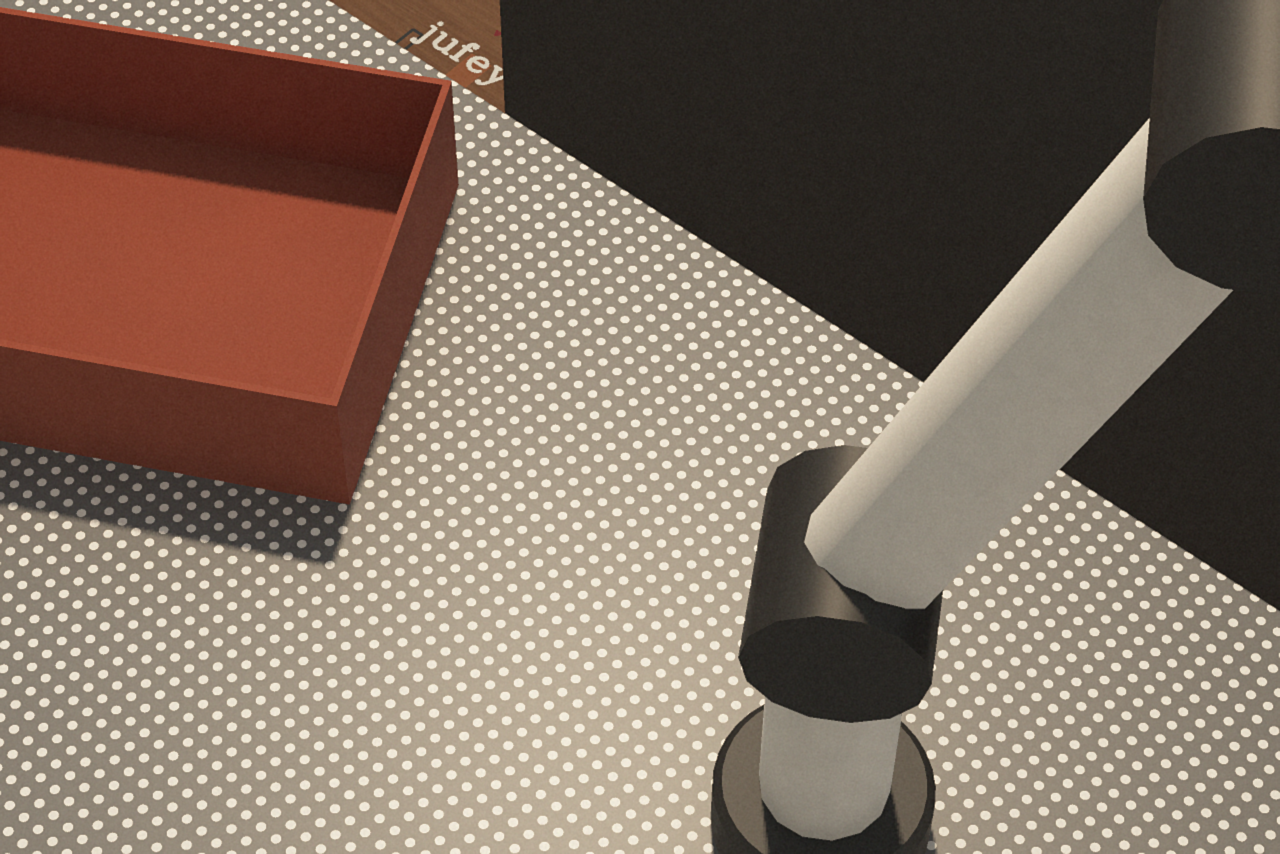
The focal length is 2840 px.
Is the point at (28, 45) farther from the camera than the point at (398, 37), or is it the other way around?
The point at (398, 37).
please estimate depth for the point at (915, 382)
1.37 m.
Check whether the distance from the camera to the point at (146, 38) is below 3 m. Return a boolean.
True
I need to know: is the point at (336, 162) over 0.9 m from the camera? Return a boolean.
True
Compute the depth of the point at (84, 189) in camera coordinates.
1.44 m.
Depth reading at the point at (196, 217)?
1.43 m.
